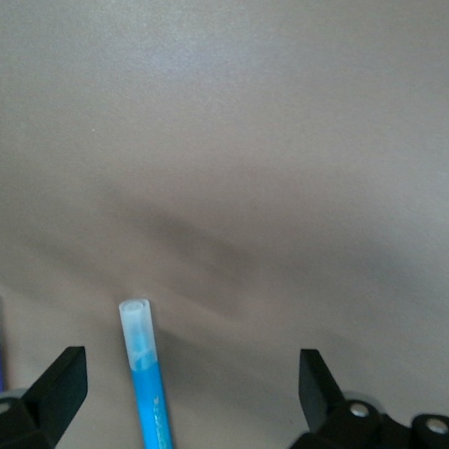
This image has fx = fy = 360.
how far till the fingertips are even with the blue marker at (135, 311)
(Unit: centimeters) 2.4 centimeters.
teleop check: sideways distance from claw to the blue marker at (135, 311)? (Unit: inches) Left by 1.3 inches.
